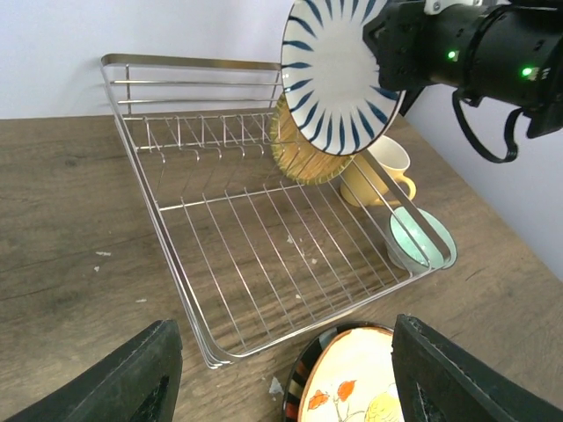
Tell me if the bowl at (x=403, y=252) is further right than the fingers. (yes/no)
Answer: yes
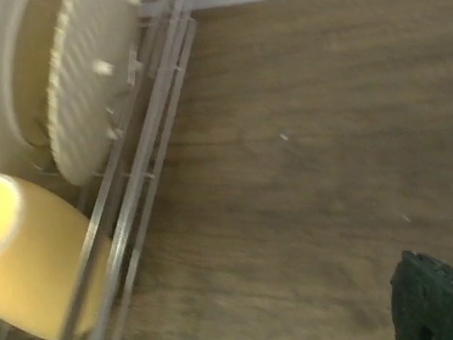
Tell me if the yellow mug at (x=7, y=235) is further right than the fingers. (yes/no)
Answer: no
